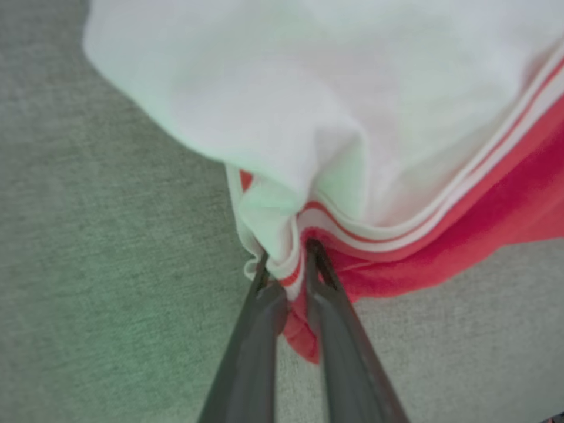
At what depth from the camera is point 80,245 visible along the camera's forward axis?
0.087 meters

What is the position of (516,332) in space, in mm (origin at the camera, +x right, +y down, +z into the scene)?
(115, 59, 134)

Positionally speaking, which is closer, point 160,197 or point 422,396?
point 160,197

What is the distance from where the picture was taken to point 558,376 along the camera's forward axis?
0.151 m

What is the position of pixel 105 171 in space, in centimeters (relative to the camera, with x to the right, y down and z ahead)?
(-4.9, -1.1, 8.2)

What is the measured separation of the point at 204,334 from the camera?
0.336 feet

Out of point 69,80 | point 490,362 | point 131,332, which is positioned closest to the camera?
point 69,80

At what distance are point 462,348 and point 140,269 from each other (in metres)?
0.142

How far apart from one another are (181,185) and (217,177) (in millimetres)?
10

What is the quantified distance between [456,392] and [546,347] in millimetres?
54

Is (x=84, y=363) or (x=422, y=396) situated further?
(x=422, y=396)

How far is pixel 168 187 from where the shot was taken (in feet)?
0.281

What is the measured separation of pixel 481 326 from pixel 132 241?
14.9 centimetres

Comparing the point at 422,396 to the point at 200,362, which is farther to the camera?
the point at 422,396

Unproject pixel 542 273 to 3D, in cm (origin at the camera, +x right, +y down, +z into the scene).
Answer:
(11.7, 2.8, 12.2)

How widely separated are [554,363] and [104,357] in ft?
0.708

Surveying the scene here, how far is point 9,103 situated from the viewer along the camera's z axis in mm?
74

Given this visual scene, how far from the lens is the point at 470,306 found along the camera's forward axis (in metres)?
0.122

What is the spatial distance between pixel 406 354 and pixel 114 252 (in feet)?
0.407

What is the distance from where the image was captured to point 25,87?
7.3 centimetres

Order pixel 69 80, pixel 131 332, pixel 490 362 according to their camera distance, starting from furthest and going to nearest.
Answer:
pixel 490 362 > pixel 131 332 > pixel 69 80

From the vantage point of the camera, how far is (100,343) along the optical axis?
0.319 feet

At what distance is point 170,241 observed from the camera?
0.091m
